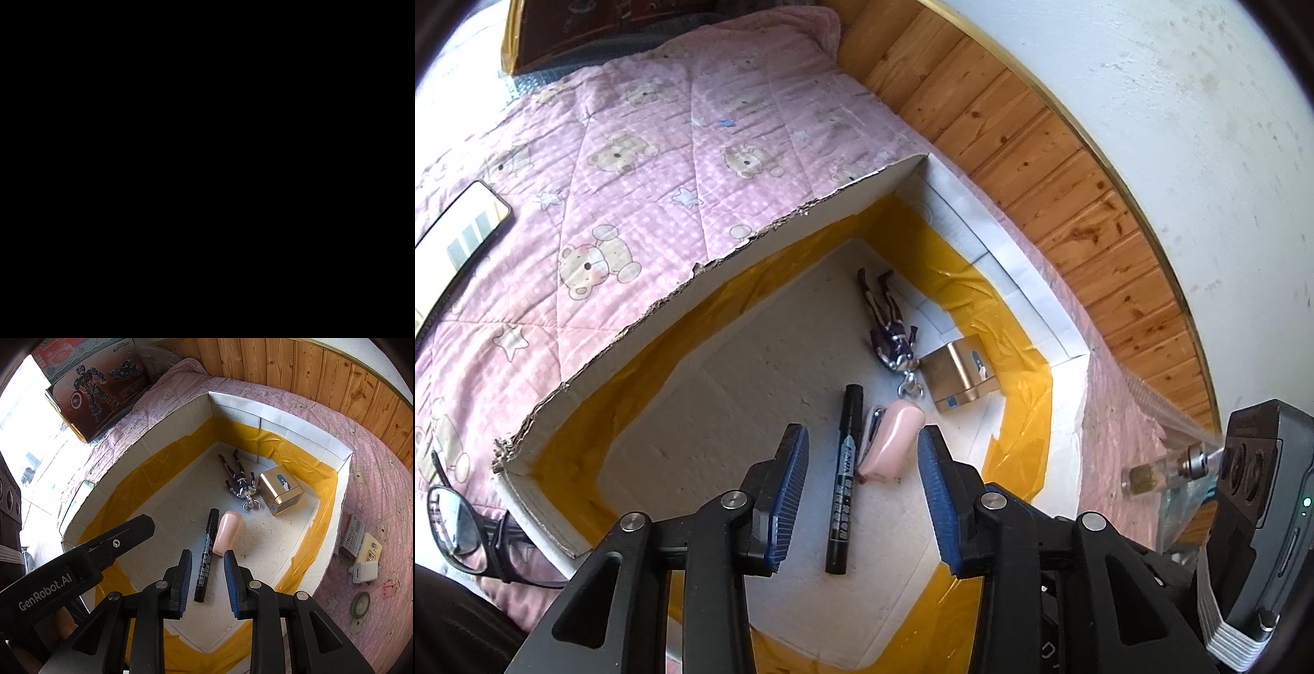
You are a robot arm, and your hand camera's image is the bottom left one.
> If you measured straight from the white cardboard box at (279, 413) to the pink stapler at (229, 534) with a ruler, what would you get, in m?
Around 0.167 meters, point to point.
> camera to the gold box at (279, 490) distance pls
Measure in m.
It's roughly 0.190 meters from the lens.
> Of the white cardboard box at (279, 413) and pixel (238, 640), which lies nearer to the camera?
Pixel (238, 640), it seems.
